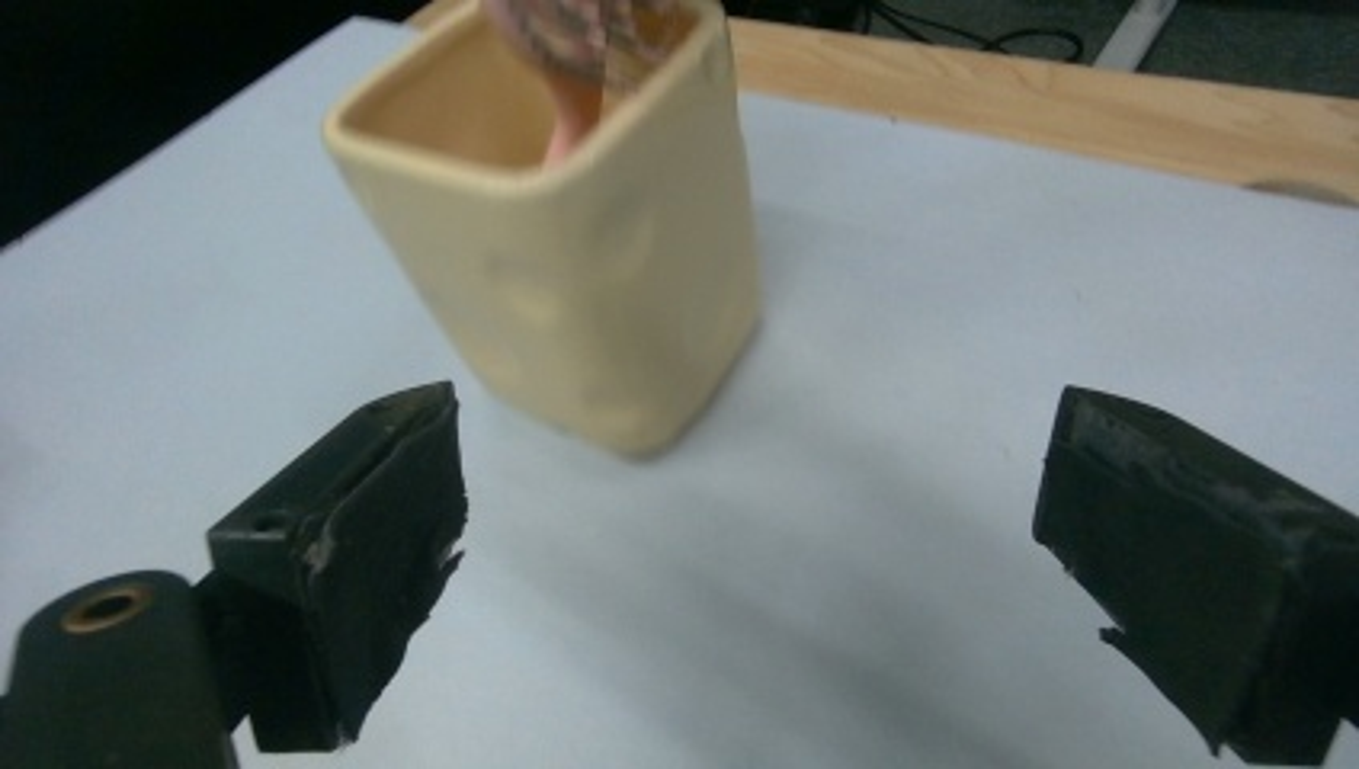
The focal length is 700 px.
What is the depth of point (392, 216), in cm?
16.5
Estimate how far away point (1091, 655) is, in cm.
16.6
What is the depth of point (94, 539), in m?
0.244
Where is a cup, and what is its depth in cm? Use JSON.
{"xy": [581, 270], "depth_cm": 15.4}
